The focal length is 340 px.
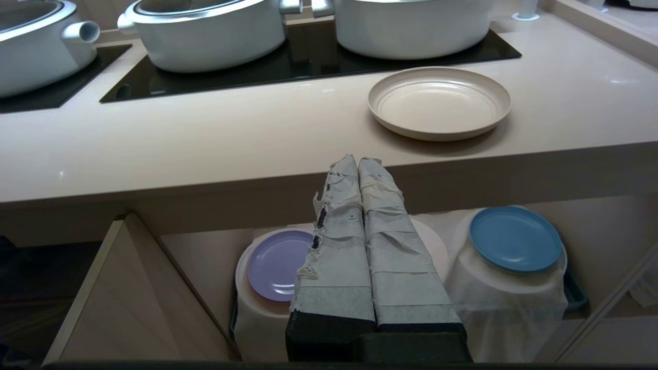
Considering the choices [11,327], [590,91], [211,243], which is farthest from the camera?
[11,327]

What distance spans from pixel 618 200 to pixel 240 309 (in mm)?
793

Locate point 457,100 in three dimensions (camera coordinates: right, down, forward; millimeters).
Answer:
(201, -140, 517)

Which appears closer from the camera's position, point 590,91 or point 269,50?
point 590,91

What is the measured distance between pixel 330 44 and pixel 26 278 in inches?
40.78

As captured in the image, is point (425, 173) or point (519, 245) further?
point (519, 245)

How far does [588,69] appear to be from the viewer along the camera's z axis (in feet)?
1.830

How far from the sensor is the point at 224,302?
73.7 cm

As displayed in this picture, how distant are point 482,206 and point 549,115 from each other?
6.22 inches

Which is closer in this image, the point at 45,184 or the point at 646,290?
the point at 45,184

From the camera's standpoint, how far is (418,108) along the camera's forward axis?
507 mm

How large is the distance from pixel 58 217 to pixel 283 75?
0.432m

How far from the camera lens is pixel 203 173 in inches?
17.27

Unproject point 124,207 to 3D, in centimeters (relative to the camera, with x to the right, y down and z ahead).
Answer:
(-28.0, 2.4, 45.0)

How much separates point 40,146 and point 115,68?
1.055 ft

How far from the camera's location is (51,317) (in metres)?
0.900

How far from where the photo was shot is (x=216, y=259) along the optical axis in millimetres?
722

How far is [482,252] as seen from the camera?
2.529 ft

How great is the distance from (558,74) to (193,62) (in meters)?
0.674

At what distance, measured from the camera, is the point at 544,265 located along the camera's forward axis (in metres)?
0.723

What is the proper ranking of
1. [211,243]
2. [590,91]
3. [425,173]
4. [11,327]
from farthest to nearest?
[11,327]
[211,243]
[590,91]
[425,173]

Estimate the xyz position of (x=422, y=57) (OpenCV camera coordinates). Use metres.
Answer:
(0.174, -0.247, 0.616)

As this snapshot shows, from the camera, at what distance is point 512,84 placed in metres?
0.545
